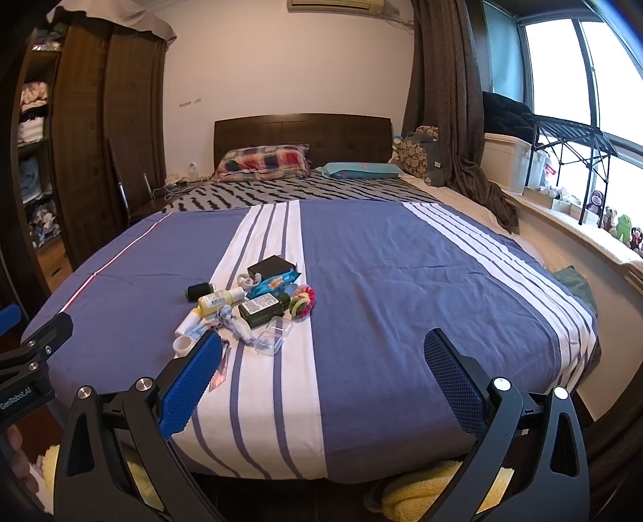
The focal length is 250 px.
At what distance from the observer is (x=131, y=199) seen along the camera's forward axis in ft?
4.319

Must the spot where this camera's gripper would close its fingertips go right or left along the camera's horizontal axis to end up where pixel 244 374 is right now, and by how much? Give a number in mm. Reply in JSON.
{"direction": "left", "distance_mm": 96}

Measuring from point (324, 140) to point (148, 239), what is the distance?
5.148ft

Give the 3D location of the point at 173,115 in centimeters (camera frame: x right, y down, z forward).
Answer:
(-132.4, -133.5, 162.7)

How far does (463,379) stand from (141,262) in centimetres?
71.0

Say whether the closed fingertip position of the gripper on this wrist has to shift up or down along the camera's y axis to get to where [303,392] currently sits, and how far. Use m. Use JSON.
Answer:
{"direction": "down", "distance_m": 0.112}

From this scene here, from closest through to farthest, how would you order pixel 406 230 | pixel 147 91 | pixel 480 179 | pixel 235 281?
pixel 235 281 < pixel 406 230 < pixel 480 179 < pixel 147 91

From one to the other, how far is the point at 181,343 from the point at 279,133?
1872mm

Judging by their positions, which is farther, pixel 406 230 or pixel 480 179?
pixel 480 179

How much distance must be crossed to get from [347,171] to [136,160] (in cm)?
160.7

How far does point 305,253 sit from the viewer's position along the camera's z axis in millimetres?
578

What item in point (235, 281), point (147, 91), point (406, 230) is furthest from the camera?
point (147, 91)

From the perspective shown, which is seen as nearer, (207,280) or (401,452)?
(401,452)

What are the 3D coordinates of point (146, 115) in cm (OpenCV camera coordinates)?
(-146.7, -125.5, 140.1)

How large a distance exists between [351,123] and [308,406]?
2.021m

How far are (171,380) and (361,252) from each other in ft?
1.773

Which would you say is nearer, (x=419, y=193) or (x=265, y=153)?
(x=419, y=193)

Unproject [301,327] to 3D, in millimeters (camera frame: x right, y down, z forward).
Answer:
(-28, 92, 352)

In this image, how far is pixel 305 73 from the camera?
1.582m

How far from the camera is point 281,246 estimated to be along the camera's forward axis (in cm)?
61.3

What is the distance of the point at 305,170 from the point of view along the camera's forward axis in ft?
5.071

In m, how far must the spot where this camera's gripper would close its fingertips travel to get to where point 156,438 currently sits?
0.098

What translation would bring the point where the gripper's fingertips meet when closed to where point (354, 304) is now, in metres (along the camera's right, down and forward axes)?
(0.053, 0.030, 0.269)

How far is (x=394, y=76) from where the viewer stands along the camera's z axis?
1.604 metres

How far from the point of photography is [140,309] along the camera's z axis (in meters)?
0.378

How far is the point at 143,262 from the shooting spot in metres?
0.543

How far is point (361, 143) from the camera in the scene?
1.835 meters
